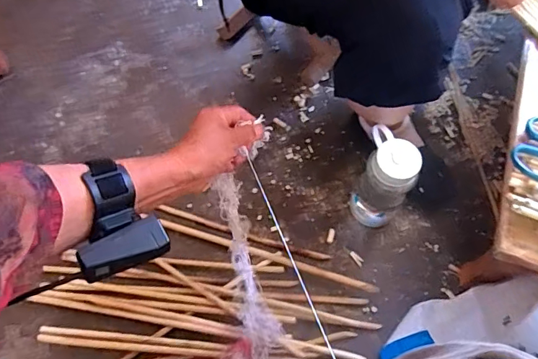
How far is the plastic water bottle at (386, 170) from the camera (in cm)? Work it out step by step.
Opposite edges: (399, 138), (371, 228)
Actual size: about 15.2 cm
Size in the image = sqrt((399 - 371)^2 + (228 - 138)^2) = 94 px
Focal length: about 460 px
Distance = focal length * actual size / size in the image = 460 * 15.2 / 94 = 74.4 cm
